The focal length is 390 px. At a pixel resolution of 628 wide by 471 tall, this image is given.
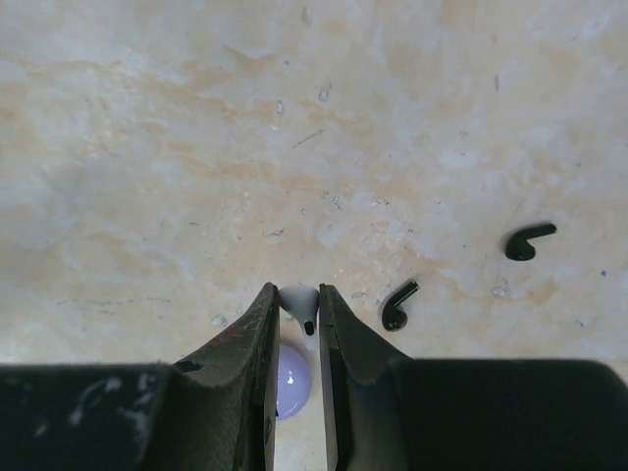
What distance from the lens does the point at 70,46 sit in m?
0.196

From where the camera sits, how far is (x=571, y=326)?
23.8 cm

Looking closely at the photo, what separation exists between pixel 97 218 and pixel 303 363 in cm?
14.6

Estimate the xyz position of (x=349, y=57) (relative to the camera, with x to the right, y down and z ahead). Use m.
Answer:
(0.019, -0.094, 0.199)

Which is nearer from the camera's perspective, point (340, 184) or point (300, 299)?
point (300, 299)

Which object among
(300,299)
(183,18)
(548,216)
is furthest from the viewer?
(548,216)

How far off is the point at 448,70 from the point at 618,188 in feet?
0.395

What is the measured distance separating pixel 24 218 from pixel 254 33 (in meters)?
0.166

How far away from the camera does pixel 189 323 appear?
234 millimetres

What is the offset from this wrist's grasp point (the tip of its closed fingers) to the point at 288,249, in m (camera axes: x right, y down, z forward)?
(-0.011, -0.014, 0.075)

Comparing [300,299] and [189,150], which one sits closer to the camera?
[300,299]

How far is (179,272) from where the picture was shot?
8.91 inches

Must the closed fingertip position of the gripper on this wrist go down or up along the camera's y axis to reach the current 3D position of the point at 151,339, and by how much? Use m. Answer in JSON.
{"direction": "down", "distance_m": 0.042}

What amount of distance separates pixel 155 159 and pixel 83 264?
7.7 centimetres

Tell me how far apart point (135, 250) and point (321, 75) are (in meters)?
0.144

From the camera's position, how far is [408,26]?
0.641 ft

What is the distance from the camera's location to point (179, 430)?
0.035 meters

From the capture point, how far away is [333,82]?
0.662ft

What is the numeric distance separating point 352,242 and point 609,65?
16.5cm

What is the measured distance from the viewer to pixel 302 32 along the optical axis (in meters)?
0.196

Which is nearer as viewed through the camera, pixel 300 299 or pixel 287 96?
pixel 300 299

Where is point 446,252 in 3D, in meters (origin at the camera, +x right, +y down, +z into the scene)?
(0.078, 0.008, 0.225)

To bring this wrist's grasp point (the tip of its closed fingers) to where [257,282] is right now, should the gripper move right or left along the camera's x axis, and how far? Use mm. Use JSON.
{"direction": "left", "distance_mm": 30}

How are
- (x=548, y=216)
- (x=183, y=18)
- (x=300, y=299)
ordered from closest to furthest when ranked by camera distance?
(x=300, y=299) < (x=183, y=18) < (x=548, y=216)

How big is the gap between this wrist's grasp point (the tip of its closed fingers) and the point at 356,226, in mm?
82

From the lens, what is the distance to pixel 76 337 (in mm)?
236

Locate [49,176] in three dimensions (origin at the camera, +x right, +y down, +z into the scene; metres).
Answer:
(-0.147, -0.035, 0.212)
